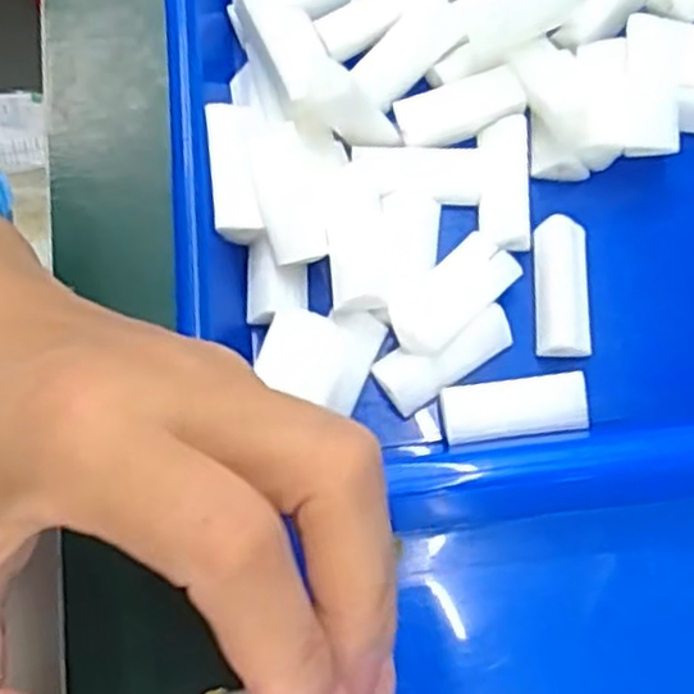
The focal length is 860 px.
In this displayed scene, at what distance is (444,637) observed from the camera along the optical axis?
273 mm

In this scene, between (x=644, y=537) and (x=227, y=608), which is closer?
(x=227, y=608)

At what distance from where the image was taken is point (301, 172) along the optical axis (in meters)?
0.29

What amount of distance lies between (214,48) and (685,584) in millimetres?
254

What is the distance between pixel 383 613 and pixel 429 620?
0.11 metres

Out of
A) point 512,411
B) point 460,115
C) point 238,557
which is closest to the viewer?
point 238,557

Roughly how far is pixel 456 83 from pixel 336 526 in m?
0.20

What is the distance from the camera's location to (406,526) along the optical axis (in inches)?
10.63

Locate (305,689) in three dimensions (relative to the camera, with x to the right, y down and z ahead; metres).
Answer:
(-0.007, 0.059, 0.150)

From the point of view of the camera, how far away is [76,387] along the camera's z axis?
0.17m

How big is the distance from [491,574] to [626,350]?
9.0cm

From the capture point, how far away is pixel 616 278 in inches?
11.75

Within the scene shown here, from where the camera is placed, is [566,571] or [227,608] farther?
[566,571]

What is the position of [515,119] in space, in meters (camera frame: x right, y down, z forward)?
(0.059, -0.080, 0.297)

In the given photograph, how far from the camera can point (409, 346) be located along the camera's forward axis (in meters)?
0.28

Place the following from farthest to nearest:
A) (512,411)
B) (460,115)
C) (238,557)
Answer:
(460,115) > (512,411) > (238,557)

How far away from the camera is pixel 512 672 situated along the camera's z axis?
0.27 metres

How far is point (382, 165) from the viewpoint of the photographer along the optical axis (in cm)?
29.4

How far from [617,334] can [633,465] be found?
0.152 feet

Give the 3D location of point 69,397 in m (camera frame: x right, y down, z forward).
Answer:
(-0.053, 0.010, 0.166)

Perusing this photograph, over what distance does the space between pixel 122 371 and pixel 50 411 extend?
0.01 metres

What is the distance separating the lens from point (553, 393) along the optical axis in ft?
0.89

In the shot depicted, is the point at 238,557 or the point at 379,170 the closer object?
the point at 238,557
